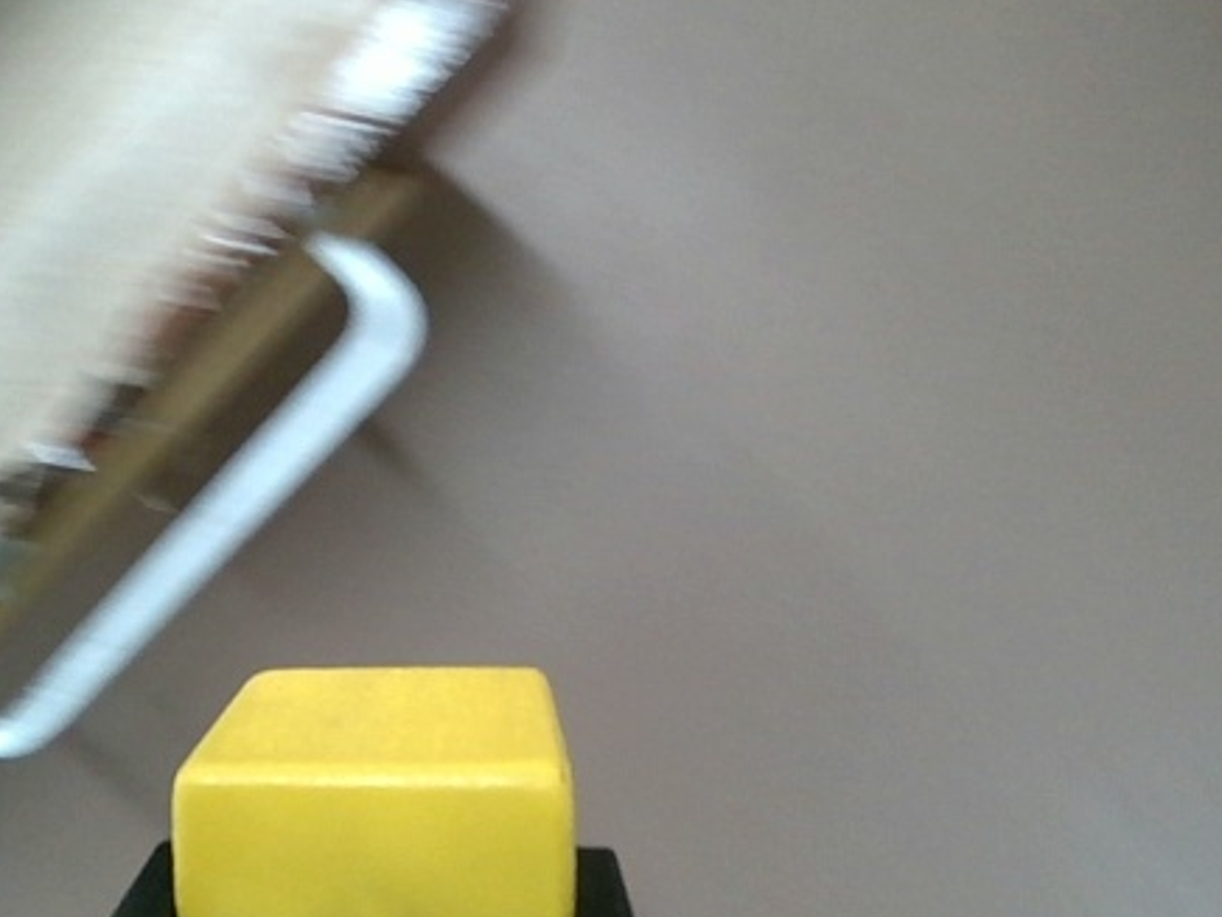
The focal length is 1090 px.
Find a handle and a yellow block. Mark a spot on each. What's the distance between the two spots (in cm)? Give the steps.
Handle: pixel (379, 340), depth ≈ 27.1 cm
Yellow block: pixel (374, 823), depth ≈ 12.9 cm
Difference across the image ≈ 8.0 cm
Depth difference = 27.1 - 12.9 = 14.2 cm
Straight-line distance = sqrt(difference across the image^2 + depth difference^2) = sqrt(8.0^2 + 14.2^2) = 16.3 cm
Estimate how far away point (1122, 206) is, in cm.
41.0
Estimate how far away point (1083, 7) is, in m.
0.41
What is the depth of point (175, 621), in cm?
43.1
